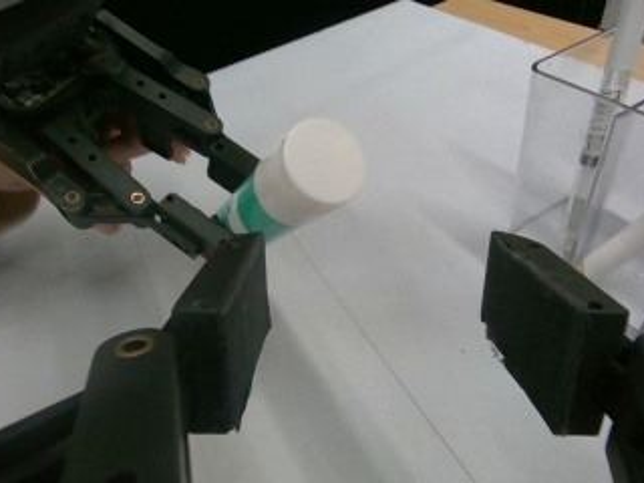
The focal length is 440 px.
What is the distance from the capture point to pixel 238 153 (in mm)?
192

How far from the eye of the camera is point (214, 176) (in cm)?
20.1

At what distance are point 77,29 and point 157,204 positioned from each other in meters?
0.070

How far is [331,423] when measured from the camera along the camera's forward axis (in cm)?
19.4

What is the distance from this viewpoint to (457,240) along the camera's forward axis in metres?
0.253

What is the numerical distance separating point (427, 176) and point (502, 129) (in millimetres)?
75

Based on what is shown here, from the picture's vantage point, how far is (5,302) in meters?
0.289

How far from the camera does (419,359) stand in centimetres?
20.6

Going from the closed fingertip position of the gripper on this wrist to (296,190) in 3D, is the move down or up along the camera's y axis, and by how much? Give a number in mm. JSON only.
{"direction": "up", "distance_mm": 24}

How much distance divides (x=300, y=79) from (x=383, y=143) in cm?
14.9

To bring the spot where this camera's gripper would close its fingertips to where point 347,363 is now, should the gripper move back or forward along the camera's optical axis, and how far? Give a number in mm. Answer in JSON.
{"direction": "forward", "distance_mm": 101}

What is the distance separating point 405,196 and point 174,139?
0.492ft

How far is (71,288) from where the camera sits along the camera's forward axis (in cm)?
28.7

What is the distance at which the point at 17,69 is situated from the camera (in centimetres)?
15.4

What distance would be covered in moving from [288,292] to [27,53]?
0.524 ft

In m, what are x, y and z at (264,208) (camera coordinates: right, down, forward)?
(-0.019, -0.011, 0.148)

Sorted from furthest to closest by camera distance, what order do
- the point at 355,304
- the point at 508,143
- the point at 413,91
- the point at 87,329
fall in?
the point at 413,91 → the point at 508,143 → the point at 87,329 → the point at 355,304

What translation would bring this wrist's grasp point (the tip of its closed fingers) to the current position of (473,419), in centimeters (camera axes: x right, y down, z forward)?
(5.2, 6.7, 7.0)

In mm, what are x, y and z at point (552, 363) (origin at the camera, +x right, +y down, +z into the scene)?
(41, 22, 76)

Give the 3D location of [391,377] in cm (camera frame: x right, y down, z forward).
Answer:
(3.3, 6.3, 20.3)

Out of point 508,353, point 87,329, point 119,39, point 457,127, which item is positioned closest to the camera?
point 508,353

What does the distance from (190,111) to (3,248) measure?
0.231 m

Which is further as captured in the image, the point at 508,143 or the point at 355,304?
the point at 508,143

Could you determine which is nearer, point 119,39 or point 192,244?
point 192,244

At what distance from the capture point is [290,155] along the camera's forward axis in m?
0.133

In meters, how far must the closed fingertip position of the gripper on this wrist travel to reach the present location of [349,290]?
0.133

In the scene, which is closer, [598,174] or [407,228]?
[598,174]
